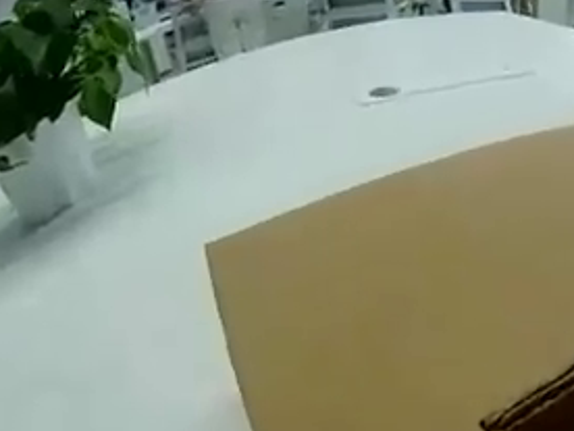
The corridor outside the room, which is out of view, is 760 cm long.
Based on this photo, what's the distance between the table at [46, 390] and point [394, 192]? Report lengths in centimetres.
roughly 30 centimeters
20 centimeters — is the table at [46, 390] closer than that to the camera?
no
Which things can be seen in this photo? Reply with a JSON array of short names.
["white table", "potted plant", "cardboard", "chairs"]
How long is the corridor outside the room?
The corridor outside the room is 760 cm long.
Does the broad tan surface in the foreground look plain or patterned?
Plain, with no pattern
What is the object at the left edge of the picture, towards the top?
It is a green leafy plant in a white pot.
